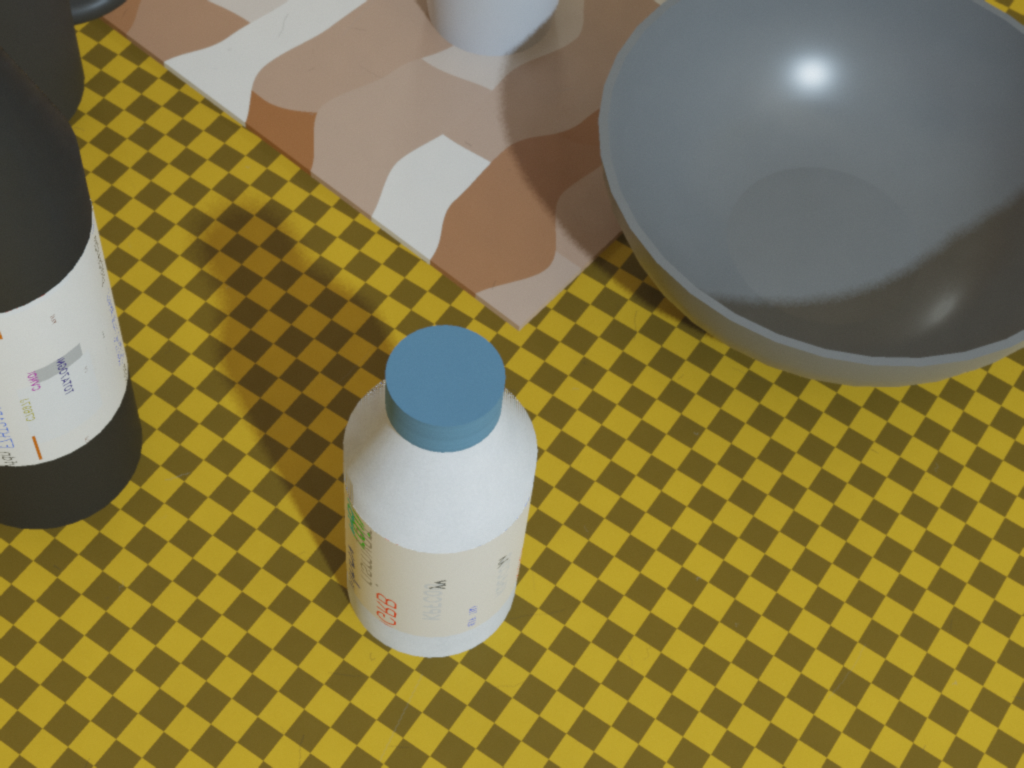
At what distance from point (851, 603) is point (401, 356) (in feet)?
0.60

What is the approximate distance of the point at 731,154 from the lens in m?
0.61

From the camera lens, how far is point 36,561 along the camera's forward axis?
517 millimetres

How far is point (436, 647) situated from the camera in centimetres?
50.3

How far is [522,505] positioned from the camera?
45.5 centimetres

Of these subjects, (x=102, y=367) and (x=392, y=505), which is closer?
(x=392, y=505)

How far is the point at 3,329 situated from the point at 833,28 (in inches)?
12.73

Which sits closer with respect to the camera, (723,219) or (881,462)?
(881,462)

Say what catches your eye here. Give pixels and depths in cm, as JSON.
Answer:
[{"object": "bottle", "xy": [437, 494], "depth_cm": 43.5}]

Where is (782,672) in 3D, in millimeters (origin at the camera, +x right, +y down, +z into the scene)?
(82, 87, 515)

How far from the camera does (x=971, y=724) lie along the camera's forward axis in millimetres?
510

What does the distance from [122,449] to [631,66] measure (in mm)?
210

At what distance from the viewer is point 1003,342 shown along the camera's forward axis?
51.2 centimetres

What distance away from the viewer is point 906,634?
1.721 ft

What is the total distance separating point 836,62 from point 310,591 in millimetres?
271

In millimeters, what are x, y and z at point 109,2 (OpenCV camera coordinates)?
(-143, -136, 606)

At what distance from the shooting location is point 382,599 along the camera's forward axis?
485mm

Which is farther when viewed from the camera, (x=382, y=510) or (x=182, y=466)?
(x=182, y=466)
